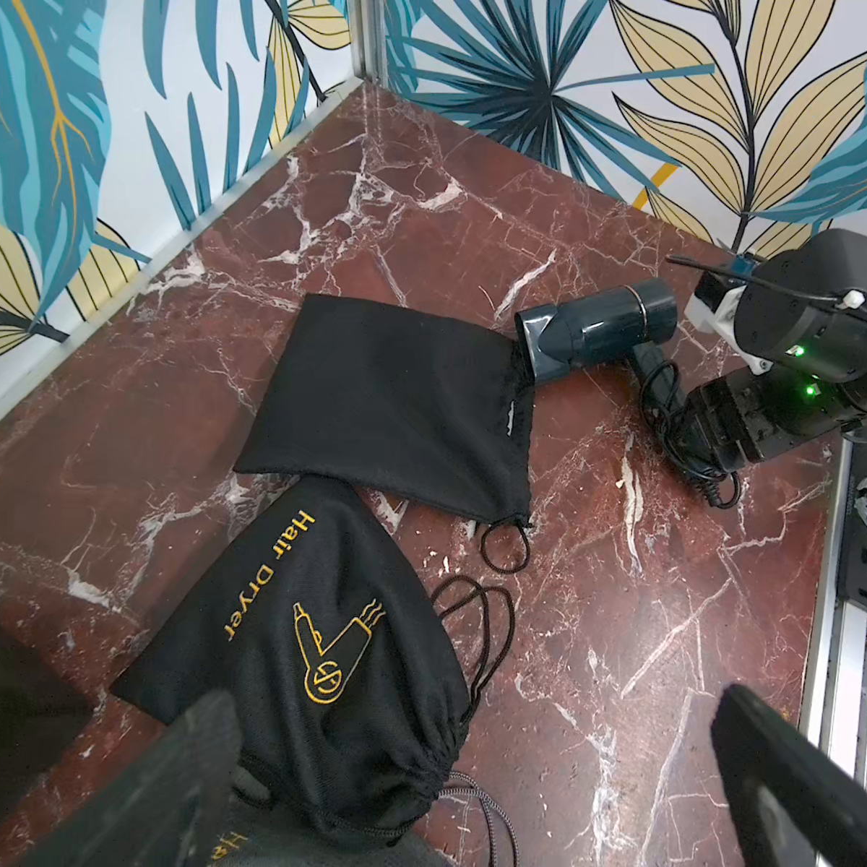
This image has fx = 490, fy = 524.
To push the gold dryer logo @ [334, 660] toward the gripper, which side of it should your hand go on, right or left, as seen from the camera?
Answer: left
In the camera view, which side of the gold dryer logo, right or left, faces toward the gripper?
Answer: right
